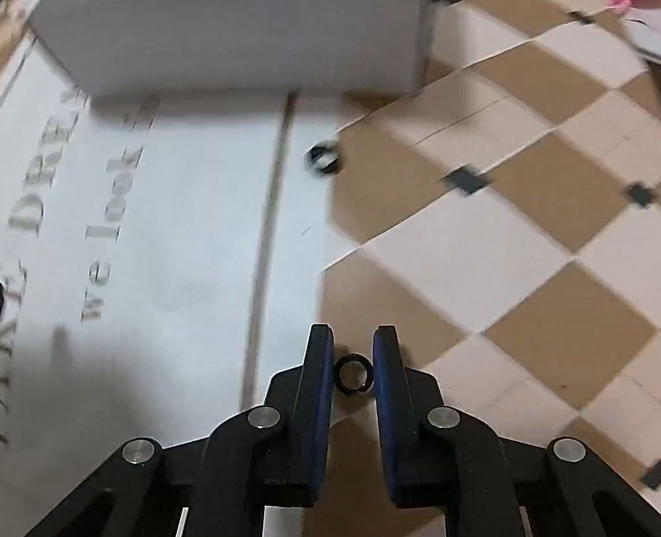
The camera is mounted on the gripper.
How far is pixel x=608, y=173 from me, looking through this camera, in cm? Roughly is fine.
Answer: Pixel x=608, y=173 sits about 14 cm away.
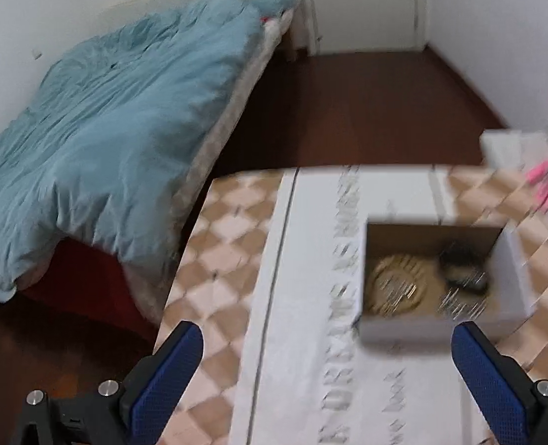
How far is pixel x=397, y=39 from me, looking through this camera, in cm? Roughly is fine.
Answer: Pixel x=397, y=39 sits about 192 cm away.
